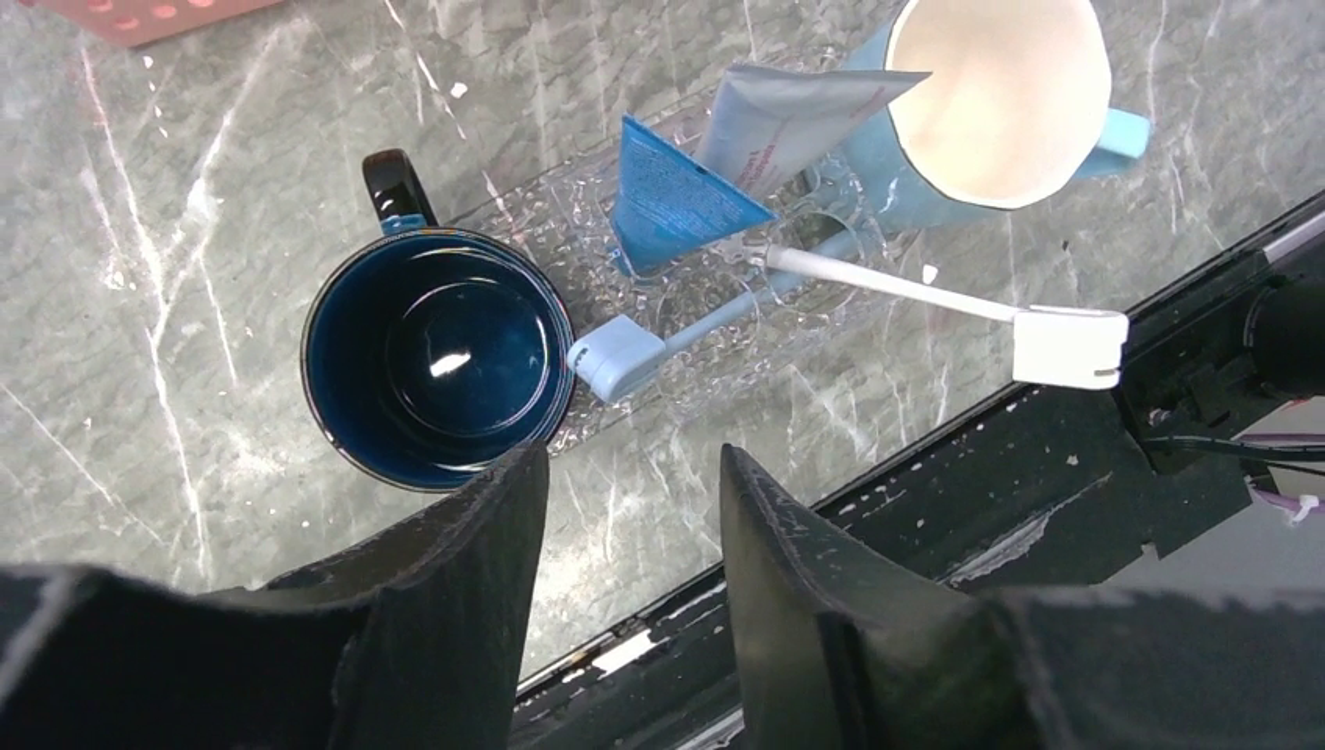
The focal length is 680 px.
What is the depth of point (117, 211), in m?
0.285
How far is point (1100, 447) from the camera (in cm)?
36.3
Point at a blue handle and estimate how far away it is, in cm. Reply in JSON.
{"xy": [1124, 136], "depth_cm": 24.1}
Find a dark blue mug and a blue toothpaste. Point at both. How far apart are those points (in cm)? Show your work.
Dark blue mug: pixel (439, 382), depth ≈ 29.7 cm
Blue toothpaste: pixel (683, 210), depth ≈ 19.5 cm
Gap across the image ≈ 11.5 cm
Depth gap = 29.7 − 19.5 = 10.2 cm
Straight-line distance = √(gap across the image² + depth gap²) = √(11.5² + 10.2²) = 15.4 cm
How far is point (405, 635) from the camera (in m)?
0.069
